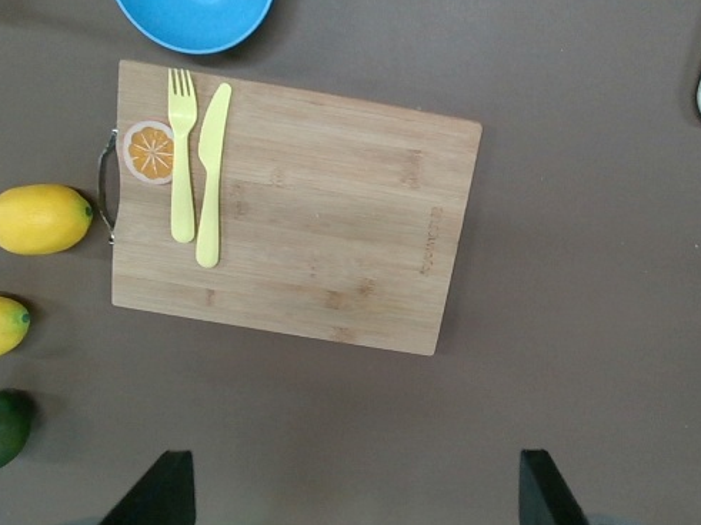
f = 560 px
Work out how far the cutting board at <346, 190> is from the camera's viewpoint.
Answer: ~518 mm
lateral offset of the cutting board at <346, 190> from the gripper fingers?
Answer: Left 34 mm
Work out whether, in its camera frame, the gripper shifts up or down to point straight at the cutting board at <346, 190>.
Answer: Up
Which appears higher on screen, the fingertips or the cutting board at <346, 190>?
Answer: The cutting board at <346, 190>
